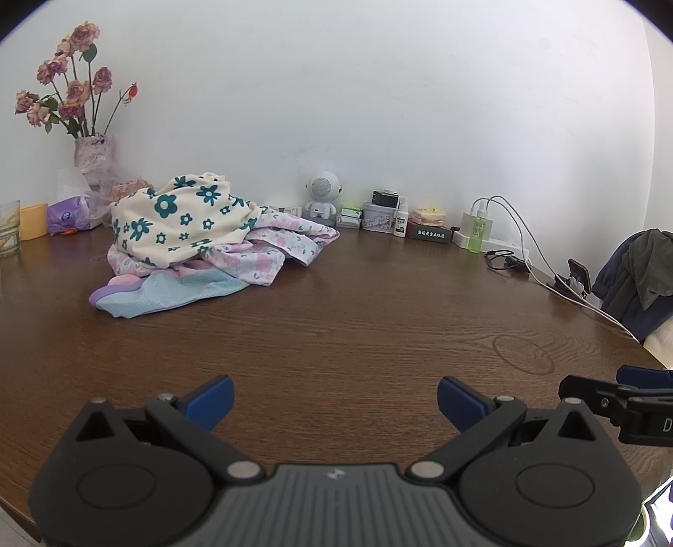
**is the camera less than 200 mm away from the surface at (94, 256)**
No.

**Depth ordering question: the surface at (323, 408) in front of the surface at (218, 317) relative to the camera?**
Yes.

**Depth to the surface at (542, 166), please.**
735 mm.

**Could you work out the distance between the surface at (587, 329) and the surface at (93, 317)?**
654 mm.

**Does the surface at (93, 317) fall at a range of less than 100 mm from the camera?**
No.

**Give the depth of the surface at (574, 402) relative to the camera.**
75 mm.

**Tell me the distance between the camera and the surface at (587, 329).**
376 mm.

